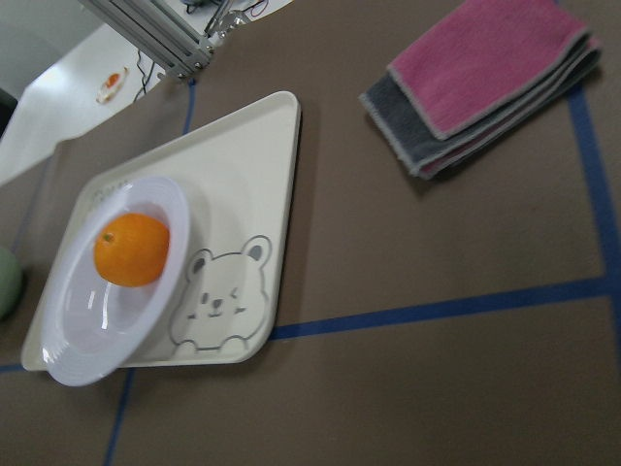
In reality, the orange seen at [130, 249] is 6.8 cm wide.
Relative to the camera, the orange seen at [130, 249] sits at a depth of 41.6 cm.
